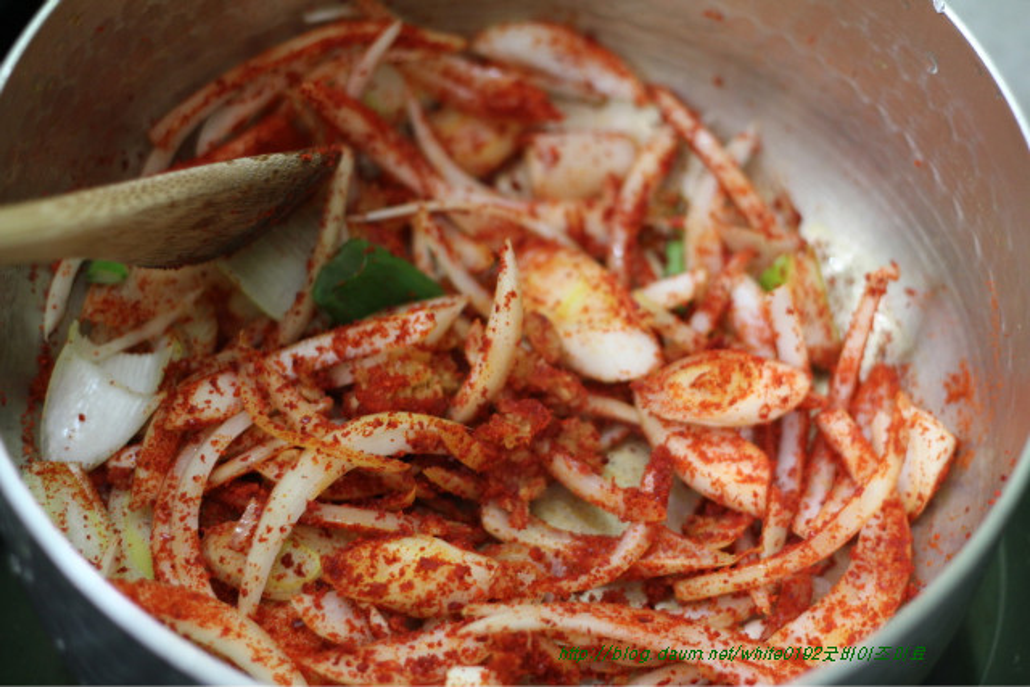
**If I'm looking through this camera, how far away is the green leaf near <369, 282>?**
28.4 cm

**I'm about to grab the green leaf near <369, 282>. How wide is it?**
1.5 cm

**How far away from the viewer does the sliced white onion near <319, 357> sit?**
27.8 cm

**I'd like the real length of the sliced white onion near <319, 357>, please.**
6.2 cm

**At what distance from the camera does the onion strip near <811, 544> appear?**
26.4 cm

